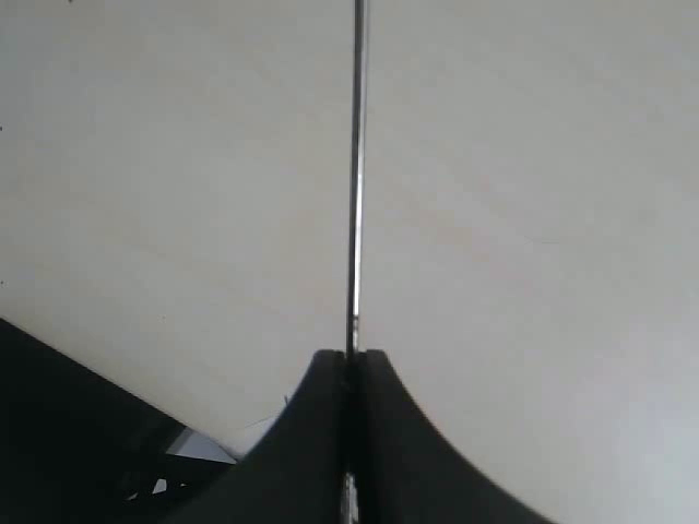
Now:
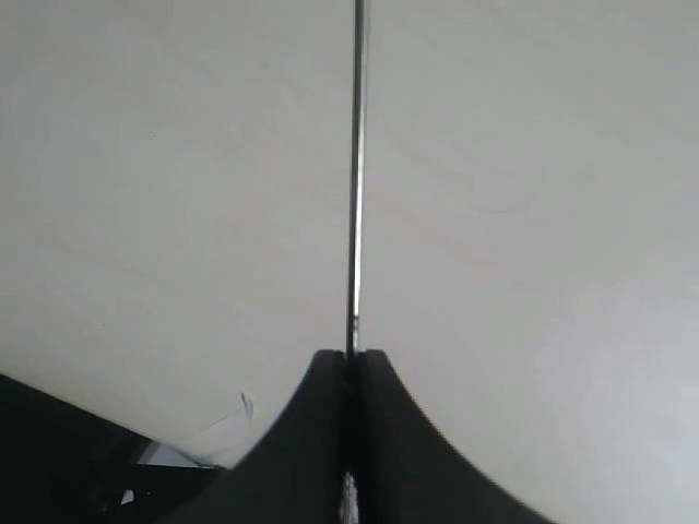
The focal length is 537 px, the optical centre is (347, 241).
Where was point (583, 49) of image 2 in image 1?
[647, 90]
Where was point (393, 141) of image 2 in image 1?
[452, 165]
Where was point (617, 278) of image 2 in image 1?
[665, 318]
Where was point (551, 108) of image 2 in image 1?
[610, 145]
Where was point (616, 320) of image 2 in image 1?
[661, 360]
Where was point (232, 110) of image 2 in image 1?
[300, 126]
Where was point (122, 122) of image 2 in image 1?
[198, 130]
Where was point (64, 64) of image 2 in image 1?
[151, 72]
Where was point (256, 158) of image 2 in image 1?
[318, 172]
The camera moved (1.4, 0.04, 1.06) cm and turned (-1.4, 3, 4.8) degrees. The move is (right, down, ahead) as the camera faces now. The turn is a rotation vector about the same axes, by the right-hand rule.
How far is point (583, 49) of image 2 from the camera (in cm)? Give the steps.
Same point in image 1: (647, 90)
Lens distortion: small
With the camera's turn undone = (647, 90) rotated by (1.4, -3, -4.8) degrees = (599, 57)
Shift in x = 599 - 583 = 16 px
Pixels from centre = 599 - 347 = 252 px
Depth = (focal length * move right - pixels from centre * move ahead) / shift = (537 * 1.4 - 252 * 1.06) / 16 = (751.8 - 267.12) / 16 = 484.68 / 16 = 30.3 cm
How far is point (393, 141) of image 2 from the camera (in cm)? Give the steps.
Same point in image 1: (452, 165)
Lens distortion: small
With the camera's turn undone = (452, 165) rotated by (1.4, -3, -4.8) degrees = (416, 145)
Shift in x = 416 - 393 = 23 px
Pixels from centre = 416 - 347 = 69 px
Depth = (focal length * move right - pixels from centre * move ahead) / shift = (537 * 1.4 - 69 * 1.06) / 23 = (751.8 - 73.14) / 23 = 678.66 / 23 = 29.5 cm
